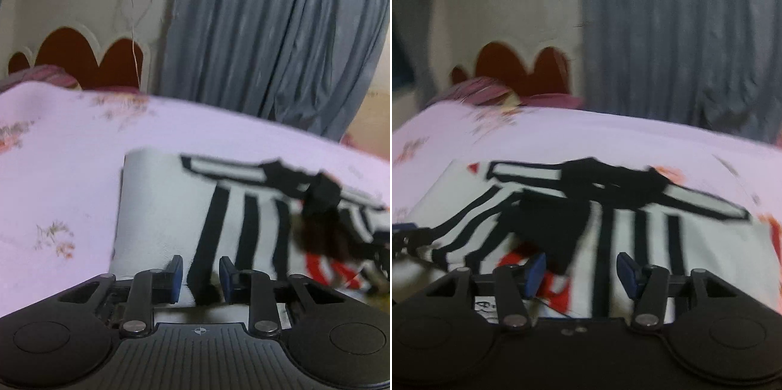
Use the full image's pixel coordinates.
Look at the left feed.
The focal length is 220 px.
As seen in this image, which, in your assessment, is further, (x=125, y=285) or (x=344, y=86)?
(x=344, y=86)

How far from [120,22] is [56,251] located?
1.71 meters

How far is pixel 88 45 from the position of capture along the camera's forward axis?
1273 millimetres

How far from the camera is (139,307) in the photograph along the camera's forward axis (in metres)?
0.07

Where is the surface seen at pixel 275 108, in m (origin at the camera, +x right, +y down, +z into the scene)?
(0.563, -0.613, 1.426)

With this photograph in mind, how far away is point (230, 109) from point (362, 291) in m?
1.51

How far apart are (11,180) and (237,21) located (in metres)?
1.52

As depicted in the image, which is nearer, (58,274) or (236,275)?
(236,275)

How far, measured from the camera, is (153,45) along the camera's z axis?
131.5cm

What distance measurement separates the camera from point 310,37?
109.6 centimetres

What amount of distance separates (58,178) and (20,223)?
8.2cm

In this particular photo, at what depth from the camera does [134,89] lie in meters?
1.47

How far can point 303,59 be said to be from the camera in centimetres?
120.2

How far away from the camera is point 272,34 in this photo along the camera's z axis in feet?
3.79

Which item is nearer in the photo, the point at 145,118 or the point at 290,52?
the point at 145,118

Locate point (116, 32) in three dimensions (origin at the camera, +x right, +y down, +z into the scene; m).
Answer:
(-0.573, -1.192, 1.238)

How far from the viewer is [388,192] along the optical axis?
1.332 ft
